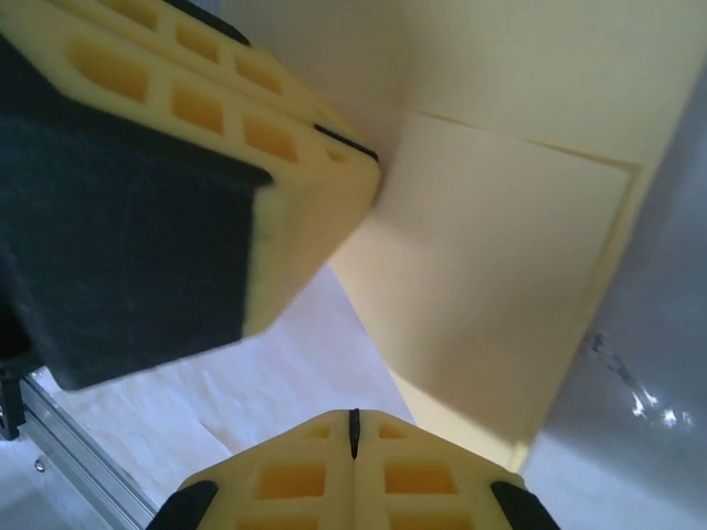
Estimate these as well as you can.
Q: Which is nearer in depth, the spot at pixel x=244, y=27 or the spot at pixel x=326, y=431?
A: the spot at pixel x=326, y=431
Q: Between the spot at pixel x=555, y=472 and the spot at pixel x=132, y=421, what's closest to the camera?
A: the spot at pixel x=555, y=472
Q: Give me the depth of the spot at pixel x=473, y=391.
A: 101 mm
Q: Give the depth of the spot at pixel x=436, y=86 relative to the camera.
A: 84 mm
Q: Roughly how far is the spot at pixel x=473, y=391 from the spot at pixel x=132, y=421 in the actual scene?
A: 175 mm
Q: What's the distance from my viewpoint to the spot at pixel x=537, y=370?
A: 92 mm
Q: Any idea how far the spot at pixel x=244, y=27 is from the spot at pixel x=537, y=370?
A: 103 mm
Q: Give the 3D distance separating the spot at pixel x=436, y=86 and the spot at pixel x=326, y=431.
A: 69 mm
